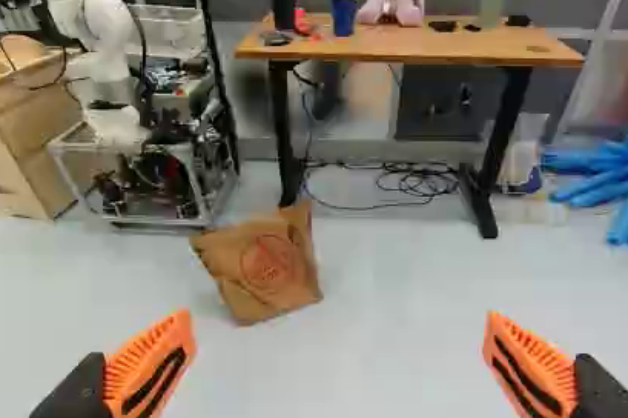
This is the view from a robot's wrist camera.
If the blue cup seen at (343, 0) marks the destination, how far should the bag seen at (260, 265) travel left/right, up/down and forward/back as the camera sees it? [cm] Positive means left and up and forward.

-25.7, 82.1, -0.1

Does the bag seen at (260, 265) span less than 22 centimeters in width? (yes/no)

No

